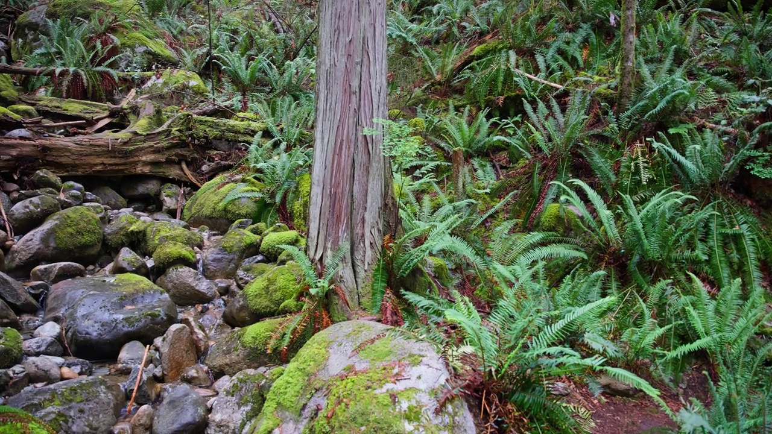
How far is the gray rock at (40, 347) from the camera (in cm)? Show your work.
Edges: (22, 346), (62, 347)
Physical size ~ 30.4 cm
Size in the image = sqrt((62 - 22)**2 + (347 - 346)**2) = 40 px
Focal length ~ 430 px
Distance = focal length * physical size / size in the image = 430 * 30.4 / 40 = 326.8 cm
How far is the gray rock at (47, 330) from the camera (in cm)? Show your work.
Edges: (33, 331), (61, 334)
Physical size ~ 22.2 cm
Size in the image = sqrt((61 - 33)**2 + (334 - 331)**2) = 28 px
Distance = focal length * physical size / size in the image = 430 * 22.2 / 28 = 340.9 cm
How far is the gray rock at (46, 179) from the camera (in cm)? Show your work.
Edges: (30, 179), (61, 181)
Physical size ~ 38.3 cm
Size in the image = sqrt((61 - 30)**2 + (181 - 179)**2) = 31 px
Distance = focal length * physical size / size in the image = 430 * 38.3 / 31 = 531.3 cm
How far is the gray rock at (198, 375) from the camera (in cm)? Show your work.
Edges: (180, 375), (212, 375)
Physical size ~ 23.9 cm
Size in the image = 212 - 180 = 32 px
Distance = focal length * physical size / size in the image = 430 * 23.9 / 32 = 321.2 cm
